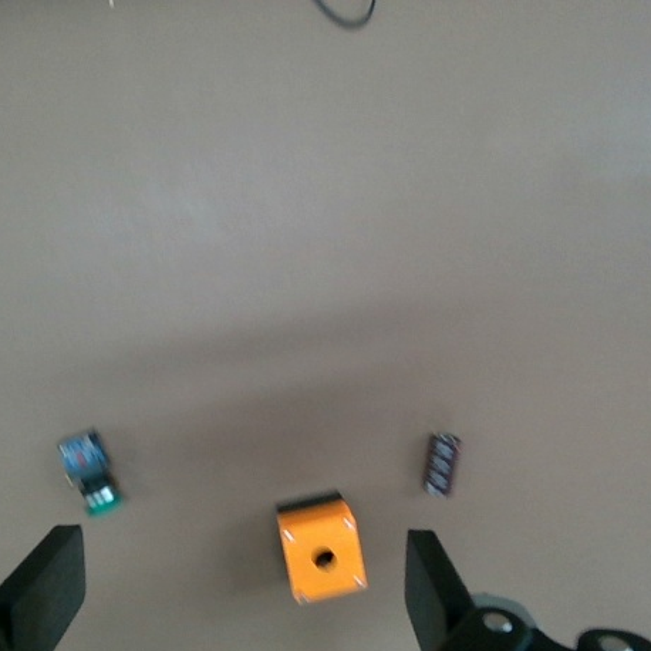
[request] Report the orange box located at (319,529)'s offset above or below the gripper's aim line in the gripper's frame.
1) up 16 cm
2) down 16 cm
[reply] 2
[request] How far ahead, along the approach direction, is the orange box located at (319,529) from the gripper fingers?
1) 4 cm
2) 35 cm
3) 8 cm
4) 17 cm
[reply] 2
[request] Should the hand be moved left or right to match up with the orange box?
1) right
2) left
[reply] 1
